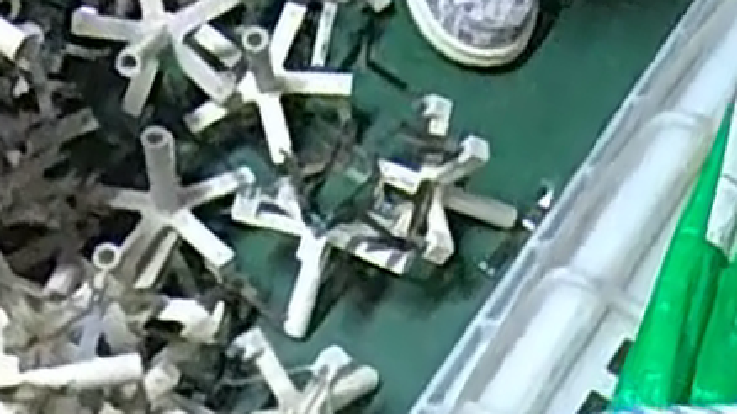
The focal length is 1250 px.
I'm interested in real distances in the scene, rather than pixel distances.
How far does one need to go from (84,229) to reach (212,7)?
0.16m

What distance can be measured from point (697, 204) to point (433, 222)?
413 millimetres

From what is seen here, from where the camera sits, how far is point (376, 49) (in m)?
0.87

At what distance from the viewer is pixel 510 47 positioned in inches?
33.42

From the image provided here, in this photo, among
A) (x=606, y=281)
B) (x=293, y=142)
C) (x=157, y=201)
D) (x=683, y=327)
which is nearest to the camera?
(x=683, y=327)

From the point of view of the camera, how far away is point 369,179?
31.98 inches

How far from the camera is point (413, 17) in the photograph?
34.42 inches

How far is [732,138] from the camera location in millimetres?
352

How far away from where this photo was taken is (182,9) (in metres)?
0.78

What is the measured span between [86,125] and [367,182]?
0.18m

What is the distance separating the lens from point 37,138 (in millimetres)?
731

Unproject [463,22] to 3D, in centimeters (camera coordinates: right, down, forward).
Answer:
(6.3, -12.2, 83.8)

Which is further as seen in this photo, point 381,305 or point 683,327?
point 381,305

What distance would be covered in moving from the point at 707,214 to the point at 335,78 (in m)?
0.49

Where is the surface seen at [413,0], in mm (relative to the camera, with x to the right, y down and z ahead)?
(31, -143, 873)

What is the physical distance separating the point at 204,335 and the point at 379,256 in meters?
0.11

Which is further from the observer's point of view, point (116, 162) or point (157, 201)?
point (116, 162)

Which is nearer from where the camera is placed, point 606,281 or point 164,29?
point 606,281

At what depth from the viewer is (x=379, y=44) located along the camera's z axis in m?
0.87

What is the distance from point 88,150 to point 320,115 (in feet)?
0.55

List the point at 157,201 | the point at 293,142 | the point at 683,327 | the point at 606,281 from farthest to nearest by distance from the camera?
1. the point at 293,142
2. the point at 157,201
3. the point at 606,281
4. the point at 683,327

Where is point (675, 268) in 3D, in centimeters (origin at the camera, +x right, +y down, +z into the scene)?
(8.1, 1.6, 33.3)

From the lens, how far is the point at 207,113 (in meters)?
0.80
